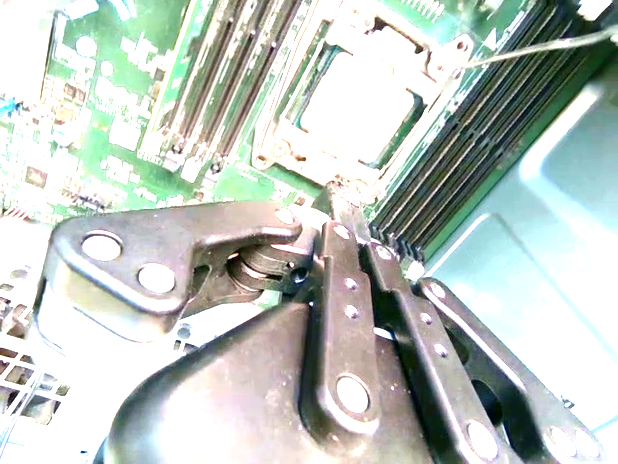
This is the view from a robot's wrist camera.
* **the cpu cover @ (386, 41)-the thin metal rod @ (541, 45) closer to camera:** The thin metal rod
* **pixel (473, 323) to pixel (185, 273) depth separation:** 3.7 cm
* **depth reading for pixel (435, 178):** 20.5 cm
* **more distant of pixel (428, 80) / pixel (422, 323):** Pixel (428, 80)
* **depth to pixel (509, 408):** 9.3 cm
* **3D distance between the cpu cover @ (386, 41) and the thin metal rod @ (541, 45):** 6.0 cm
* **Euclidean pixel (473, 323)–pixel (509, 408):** 2.5 cm
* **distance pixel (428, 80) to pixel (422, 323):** 12.4 cm
